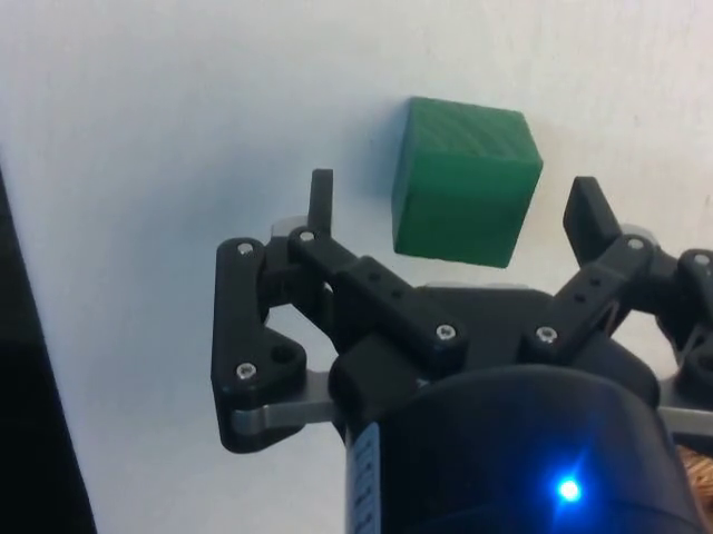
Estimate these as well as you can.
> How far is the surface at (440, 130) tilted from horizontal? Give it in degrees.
89
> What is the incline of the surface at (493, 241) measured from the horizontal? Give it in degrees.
1
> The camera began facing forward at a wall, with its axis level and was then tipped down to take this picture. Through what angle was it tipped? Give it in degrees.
55
